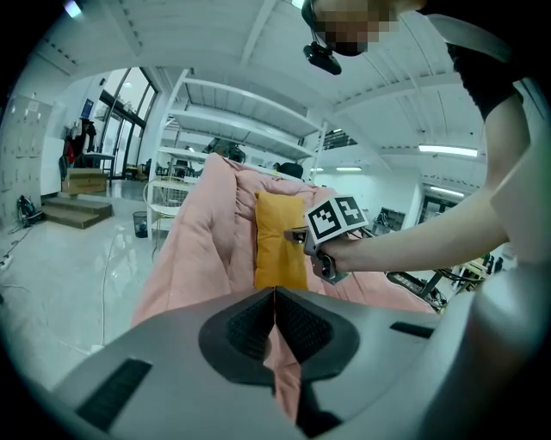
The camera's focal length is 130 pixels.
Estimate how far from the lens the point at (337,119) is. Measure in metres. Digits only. 2.221
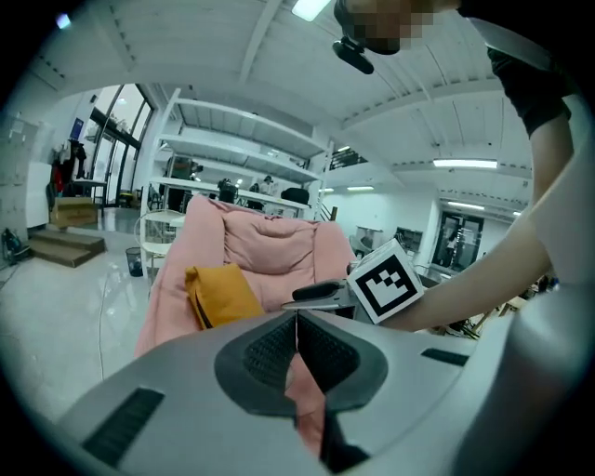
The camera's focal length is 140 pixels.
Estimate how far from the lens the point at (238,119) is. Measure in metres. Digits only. 1.240
